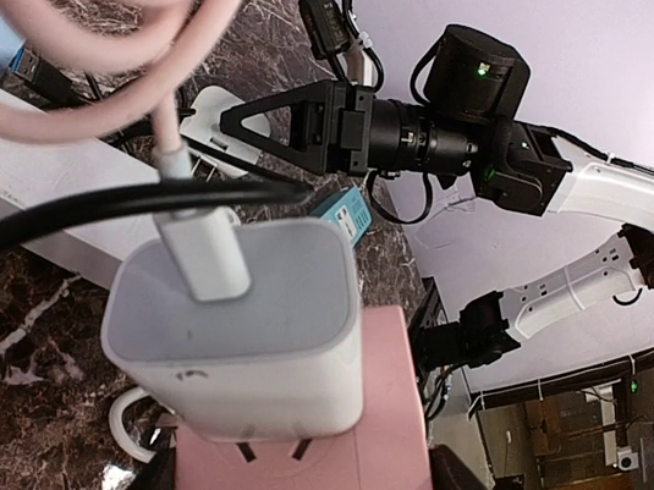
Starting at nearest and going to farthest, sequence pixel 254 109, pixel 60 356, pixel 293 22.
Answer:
pixel 60 356 < pixel 254 109 < pixel 293 22

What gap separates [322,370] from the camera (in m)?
0.061

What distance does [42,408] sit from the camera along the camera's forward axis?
15.4cm

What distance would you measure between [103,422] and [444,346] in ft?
1.622

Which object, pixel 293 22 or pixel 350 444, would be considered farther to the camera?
pixel 293 22

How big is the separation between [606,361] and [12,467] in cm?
91.5

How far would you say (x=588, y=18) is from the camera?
0.567 m

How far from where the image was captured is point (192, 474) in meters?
0.079

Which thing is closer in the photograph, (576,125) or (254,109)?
(254,109)

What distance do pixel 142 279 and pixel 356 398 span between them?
4.6 centimetres

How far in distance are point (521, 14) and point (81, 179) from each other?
0.745 metres

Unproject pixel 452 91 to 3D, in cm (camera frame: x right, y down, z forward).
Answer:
(9.6, -11.6, 29.4)

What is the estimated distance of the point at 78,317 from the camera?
0.619 feet

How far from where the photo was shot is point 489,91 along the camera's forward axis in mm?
291

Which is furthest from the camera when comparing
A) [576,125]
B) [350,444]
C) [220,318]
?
[576,125]

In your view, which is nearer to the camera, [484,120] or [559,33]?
[484,120]

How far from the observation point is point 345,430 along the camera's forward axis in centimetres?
8.4

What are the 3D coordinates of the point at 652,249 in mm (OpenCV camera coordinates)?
(385, 4, 394)

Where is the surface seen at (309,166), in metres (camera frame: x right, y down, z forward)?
(-0.011, -0.053, 0.281)

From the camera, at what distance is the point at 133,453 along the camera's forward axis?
0.583 feet

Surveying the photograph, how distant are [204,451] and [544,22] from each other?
79.3 cm

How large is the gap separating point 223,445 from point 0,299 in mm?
147

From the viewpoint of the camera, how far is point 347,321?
6.1 centimetres
